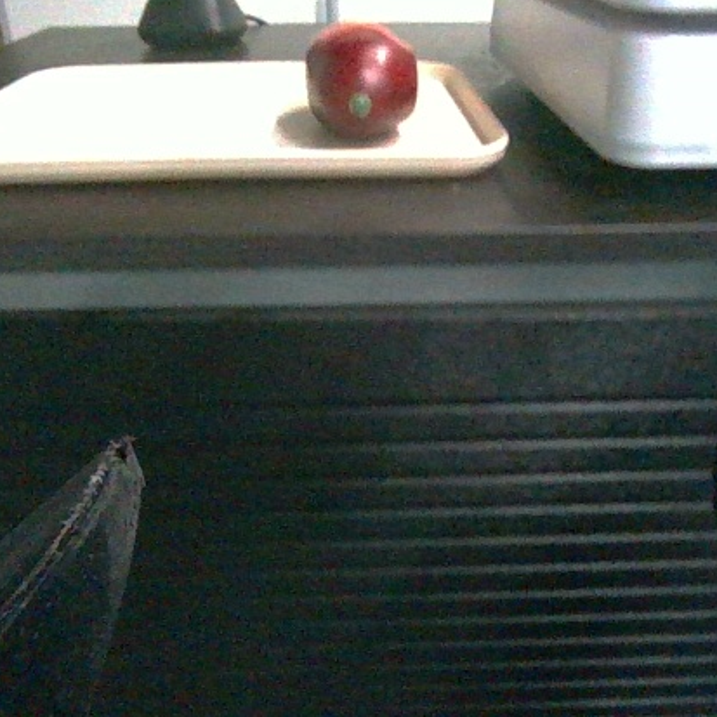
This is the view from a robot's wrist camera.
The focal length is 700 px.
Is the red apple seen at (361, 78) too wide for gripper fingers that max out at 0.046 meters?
Yes

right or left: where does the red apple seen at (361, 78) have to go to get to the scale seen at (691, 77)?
Right

